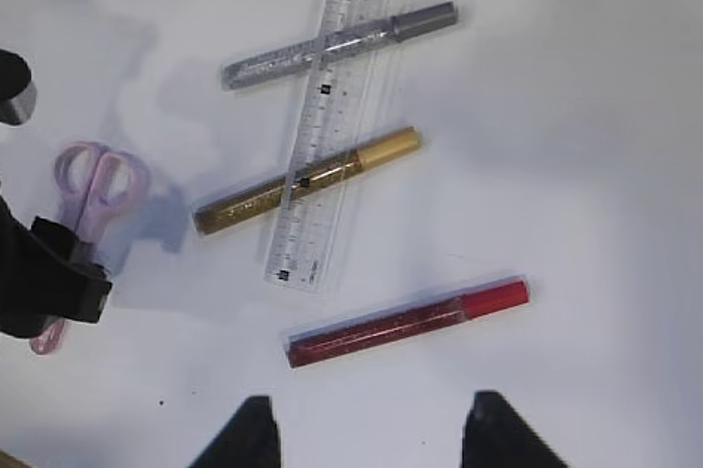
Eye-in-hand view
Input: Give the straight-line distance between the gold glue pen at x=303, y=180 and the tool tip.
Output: 27.6 centimeters
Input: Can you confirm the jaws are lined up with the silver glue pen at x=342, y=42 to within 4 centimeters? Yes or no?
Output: yes
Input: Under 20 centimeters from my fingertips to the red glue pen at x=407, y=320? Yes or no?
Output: no
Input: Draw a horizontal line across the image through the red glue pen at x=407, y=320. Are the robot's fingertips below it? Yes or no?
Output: yes
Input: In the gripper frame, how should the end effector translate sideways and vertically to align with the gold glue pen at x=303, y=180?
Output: left 2.8 centimeters and down 4.7 centimeters
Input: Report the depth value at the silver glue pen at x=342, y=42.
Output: 38.5 centimeters
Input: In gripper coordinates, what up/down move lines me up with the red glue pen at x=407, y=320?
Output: down 11.0 centimeters
